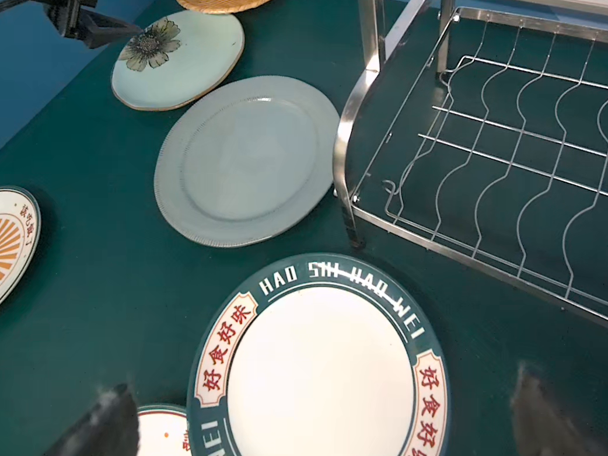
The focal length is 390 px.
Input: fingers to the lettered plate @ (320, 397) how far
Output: 9.7 inches
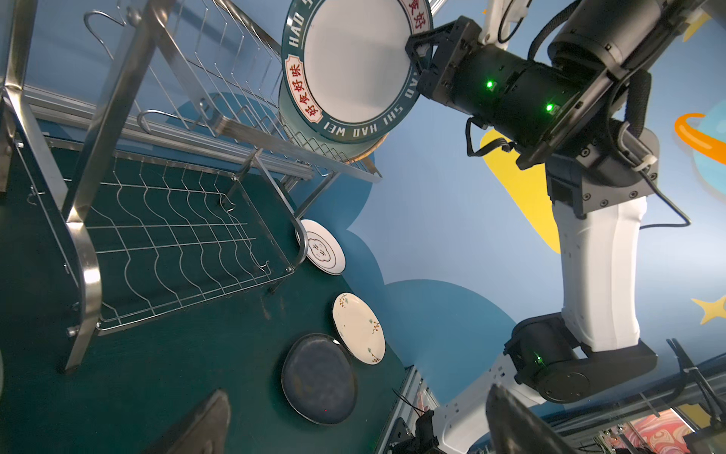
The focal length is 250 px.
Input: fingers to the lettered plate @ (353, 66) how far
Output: 14.9 inches
